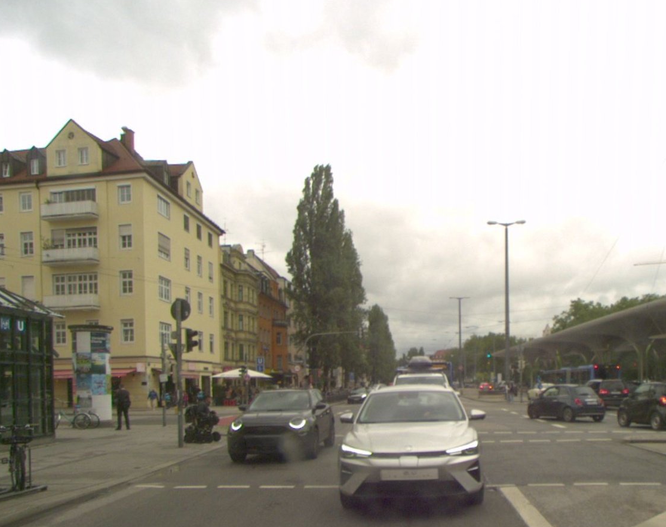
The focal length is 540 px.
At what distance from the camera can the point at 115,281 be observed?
45207mm

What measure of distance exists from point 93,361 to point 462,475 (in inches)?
812

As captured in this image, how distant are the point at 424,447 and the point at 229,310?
5756 cm

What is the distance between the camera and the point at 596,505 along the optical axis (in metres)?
6.06

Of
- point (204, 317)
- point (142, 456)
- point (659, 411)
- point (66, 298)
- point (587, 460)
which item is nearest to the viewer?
point (587, 460)

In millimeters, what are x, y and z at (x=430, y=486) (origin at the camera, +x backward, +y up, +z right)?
(-5411, -2356, 1034)

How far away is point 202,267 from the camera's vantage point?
55.8 metres

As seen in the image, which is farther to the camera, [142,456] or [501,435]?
[501,435]

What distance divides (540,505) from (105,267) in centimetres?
4397

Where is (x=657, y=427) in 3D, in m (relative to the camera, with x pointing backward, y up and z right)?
(-14.61, -4.77, 9.84)

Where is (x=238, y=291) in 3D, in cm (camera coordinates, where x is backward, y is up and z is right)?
(-6487, -352, -1023)

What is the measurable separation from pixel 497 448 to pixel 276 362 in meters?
68.3

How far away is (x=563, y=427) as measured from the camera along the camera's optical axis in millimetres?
17162

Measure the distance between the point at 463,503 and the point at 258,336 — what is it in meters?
62.8

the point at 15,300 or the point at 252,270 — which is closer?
the point at 15,300

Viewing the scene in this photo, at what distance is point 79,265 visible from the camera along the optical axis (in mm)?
46713

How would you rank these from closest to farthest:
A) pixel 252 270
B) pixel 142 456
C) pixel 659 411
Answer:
pixel 142 456
pixel 659 411
pixel 252 270

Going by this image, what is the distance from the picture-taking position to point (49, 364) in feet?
51.6

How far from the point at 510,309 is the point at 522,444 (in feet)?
104

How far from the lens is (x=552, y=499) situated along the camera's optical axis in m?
6.60

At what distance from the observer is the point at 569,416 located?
1905 cm

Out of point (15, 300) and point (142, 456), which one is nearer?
point (142, 456)

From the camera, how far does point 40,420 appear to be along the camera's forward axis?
15.3 meters
